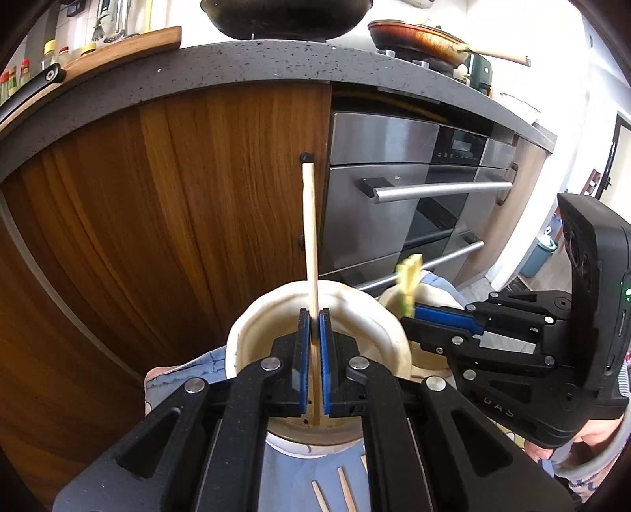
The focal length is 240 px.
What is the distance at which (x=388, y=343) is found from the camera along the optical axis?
116 millimetres

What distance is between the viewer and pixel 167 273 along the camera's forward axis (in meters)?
0.308

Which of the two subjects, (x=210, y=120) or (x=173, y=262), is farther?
(x=173, y=262)

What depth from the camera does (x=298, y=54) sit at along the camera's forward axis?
0.558 ft

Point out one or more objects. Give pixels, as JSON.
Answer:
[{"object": "wooden chopstick", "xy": [310, 228]}]

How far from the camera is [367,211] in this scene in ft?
1.283

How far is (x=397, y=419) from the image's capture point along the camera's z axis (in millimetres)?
52

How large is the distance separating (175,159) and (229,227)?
0.118m

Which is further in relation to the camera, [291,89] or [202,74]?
[291,89]

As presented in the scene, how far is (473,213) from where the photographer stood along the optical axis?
556 mm

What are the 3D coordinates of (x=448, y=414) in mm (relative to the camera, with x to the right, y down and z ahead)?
(39, 45, 51)

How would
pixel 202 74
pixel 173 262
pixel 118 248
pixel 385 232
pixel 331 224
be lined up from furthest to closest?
1. pixel 385 232
2. pixel 331 224
3. pixel 173 262
4. pixel 118 248
5. pixel 202 74

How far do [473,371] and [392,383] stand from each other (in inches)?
2.57

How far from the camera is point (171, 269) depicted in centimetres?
30.7

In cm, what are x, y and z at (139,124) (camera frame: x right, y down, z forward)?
(-17.6, -13.6, 17.2)

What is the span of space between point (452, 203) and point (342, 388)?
54.2 centimetres

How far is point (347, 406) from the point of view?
6.5 cm

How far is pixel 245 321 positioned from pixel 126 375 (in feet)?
1.735
